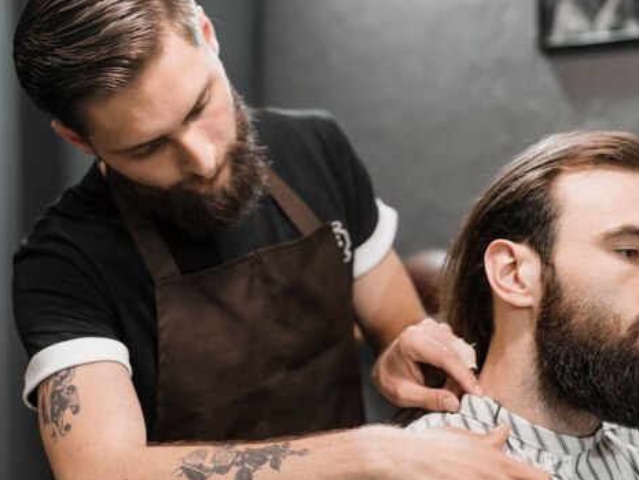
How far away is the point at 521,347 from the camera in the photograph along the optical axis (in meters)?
1.60

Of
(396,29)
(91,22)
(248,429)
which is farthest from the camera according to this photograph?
(396,29)

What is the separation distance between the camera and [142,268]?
5.76 feet

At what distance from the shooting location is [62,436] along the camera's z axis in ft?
4.92

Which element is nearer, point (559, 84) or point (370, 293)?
point (370, 293)

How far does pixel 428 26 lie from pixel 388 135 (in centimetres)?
40

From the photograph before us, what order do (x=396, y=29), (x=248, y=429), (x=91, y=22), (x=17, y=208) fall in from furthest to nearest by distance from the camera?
(x=396, y=29), (x=17, y=208), (x=248, y=429), (x=91, y=22)

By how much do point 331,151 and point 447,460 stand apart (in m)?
0.92

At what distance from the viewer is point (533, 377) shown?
158 centimetres

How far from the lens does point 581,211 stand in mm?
1542

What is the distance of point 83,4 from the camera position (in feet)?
5.00

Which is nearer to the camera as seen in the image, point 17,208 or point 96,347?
point 96,347

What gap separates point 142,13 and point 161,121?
0.57 feet

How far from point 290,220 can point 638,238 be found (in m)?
0.70

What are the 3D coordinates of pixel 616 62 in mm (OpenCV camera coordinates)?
(808, -483, 2607)

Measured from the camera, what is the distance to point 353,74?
344cm

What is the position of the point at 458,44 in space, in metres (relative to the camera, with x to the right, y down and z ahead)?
(0.44, -0.62, 3.07)

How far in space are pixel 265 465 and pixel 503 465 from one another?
13.7 inches

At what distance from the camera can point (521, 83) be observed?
9.43 feet

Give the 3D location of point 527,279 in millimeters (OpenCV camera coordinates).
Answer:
(344, 66, 1588)

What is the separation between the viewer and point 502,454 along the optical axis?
1.25 metres

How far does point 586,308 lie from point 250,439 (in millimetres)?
686
